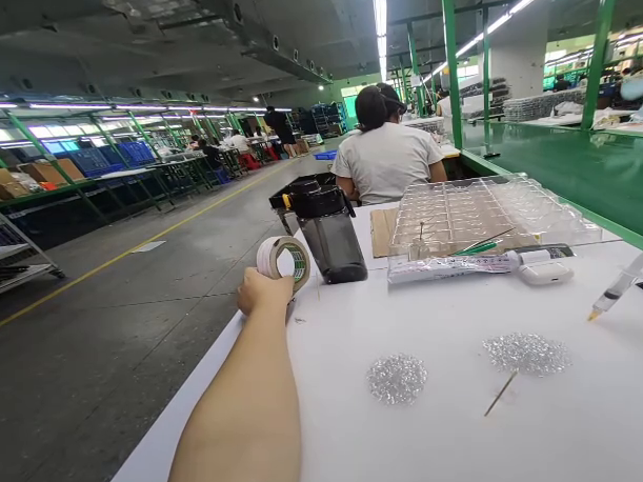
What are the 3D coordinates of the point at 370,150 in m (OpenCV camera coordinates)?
(0.199, -0.464, 1.341)

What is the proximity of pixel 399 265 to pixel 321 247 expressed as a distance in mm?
125

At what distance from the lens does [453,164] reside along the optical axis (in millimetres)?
1749

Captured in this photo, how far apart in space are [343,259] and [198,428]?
334 mm

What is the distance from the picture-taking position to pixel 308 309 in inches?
17.23

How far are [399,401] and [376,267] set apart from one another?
0.323m

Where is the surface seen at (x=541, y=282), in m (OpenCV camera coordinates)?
(0.262, 0.065, 0.353)

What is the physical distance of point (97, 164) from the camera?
6796mm

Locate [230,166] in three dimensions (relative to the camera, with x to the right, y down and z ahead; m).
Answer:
(-1.863, -2.072, 7.907)

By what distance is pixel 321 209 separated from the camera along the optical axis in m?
0.469

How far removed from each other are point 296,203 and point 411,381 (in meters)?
0.322

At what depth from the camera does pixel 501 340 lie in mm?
285

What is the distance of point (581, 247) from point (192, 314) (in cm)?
208.4

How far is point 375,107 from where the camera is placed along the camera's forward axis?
4.391 ft

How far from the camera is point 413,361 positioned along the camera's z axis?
28.7cm

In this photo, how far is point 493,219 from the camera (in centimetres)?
59.4

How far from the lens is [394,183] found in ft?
4.411
